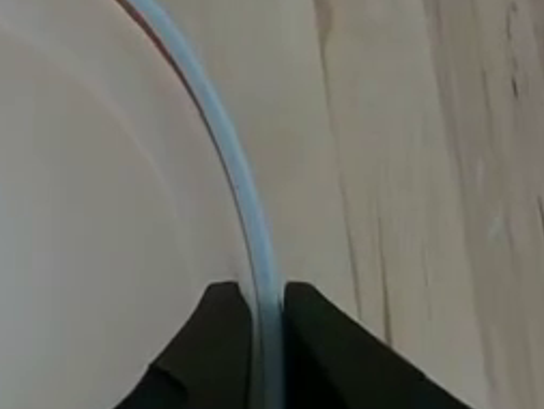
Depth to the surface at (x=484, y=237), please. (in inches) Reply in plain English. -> The surface at (x=484, y=237) appears at a camera distance of 10.7 inches.
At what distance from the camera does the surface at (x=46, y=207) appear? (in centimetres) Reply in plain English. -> The surface at (x=46, y=207) is at a depth of 13.0 centimetres.
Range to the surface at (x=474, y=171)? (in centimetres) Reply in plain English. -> The camera is separated from the surface at (x=474, y=171) by 27.5 centimetres.
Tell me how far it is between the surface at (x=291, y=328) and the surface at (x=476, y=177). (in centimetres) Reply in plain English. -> The actual distance between the surface at (x=291, y=328) and the surface at (x=476, y=177) is close to 20.2 centimetres.
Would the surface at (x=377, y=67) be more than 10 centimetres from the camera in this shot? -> yep
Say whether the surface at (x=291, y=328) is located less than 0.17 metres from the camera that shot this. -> yep
